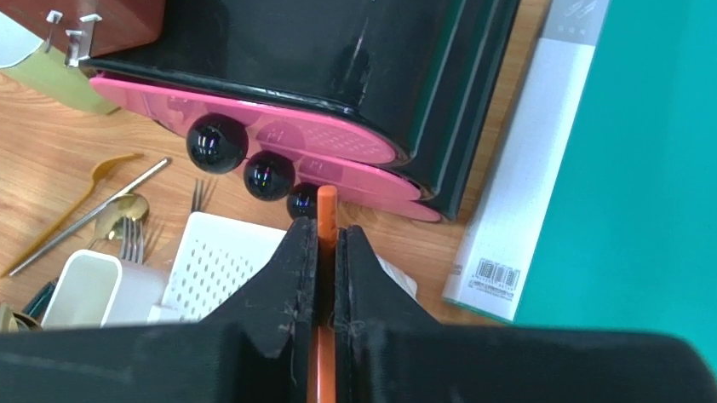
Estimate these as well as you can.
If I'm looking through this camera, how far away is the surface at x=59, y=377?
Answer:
Approximately 3.3 centimeters
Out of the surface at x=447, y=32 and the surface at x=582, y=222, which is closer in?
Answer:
The surface at x=447, y=32
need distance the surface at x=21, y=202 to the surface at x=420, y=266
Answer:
Approximately 39.3 centimeters
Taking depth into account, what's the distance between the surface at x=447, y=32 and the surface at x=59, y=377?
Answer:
Approximately 24.5 centimeters
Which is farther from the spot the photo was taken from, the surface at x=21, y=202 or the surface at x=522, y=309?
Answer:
The surface at x=21, y=202
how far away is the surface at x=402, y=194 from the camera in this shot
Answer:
Approximately 31.0 centimeters
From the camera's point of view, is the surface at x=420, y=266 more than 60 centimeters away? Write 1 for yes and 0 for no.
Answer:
0
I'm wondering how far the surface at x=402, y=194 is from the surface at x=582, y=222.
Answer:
Approximately 11.6 centimeters
